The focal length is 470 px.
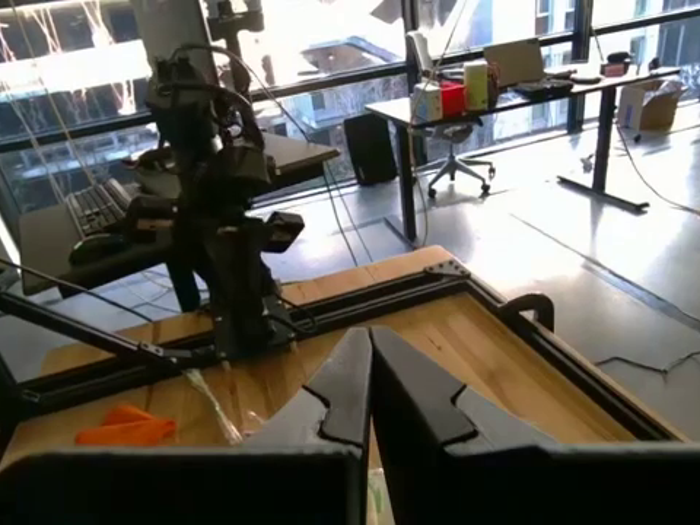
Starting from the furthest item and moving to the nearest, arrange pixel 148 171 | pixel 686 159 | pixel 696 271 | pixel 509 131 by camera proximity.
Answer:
1. pixel 509 131
2. pixel 686 159
3. pixel 696 271
4. pixel 148 171

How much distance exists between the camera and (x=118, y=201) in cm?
121.8

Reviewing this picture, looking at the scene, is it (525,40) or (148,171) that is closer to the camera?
(148,171)

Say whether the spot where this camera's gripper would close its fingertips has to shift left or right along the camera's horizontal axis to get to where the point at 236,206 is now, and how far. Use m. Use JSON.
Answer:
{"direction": "left", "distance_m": 0.126}

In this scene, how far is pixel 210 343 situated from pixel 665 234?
8.940ft

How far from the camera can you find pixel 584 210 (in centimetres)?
302.9

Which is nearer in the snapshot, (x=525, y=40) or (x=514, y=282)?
(x=514, y=282)

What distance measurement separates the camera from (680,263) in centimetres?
236.5

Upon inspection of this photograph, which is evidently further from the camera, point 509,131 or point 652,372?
point 509,131

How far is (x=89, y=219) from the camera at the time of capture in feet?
3.747

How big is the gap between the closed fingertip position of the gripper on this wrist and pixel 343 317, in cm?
67.3

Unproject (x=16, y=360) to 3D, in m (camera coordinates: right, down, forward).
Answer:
(-1.679, 0.496, 2.285)

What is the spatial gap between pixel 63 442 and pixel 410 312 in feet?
1.765

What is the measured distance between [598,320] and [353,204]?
6.449 feet

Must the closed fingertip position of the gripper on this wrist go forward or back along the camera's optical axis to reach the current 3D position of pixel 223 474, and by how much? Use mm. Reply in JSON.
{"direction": "back", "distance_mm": 76}

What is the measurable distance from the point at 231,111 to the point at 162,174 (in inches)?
34.91

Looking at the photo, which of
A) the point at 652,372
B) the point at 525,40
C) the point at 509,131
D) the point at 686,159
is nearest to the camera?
the point at 652,372

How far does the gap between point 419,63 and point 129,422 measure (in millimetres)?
3219

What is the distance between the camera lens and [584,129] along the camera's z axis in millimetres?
4387

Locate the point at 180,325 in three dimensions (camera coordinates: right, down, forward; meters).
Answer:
(-0.303, 0.113, 0.827)

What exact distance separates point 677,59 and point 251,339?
5267mm

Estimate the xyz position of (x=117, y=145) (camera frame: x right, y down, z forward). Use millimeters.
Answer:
(-1714, -864, 3384)

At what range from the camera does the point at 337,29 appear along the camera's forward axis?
11.567 feet

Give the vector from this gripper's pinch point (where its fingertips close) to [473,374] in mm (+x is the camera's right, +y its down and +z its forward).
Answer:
(158, 131, 528)

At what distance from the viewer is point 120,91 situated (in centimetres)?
327.1

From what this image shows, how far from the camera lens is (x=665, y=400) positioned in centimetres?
163.2

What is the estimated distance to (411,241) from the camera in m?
2.916
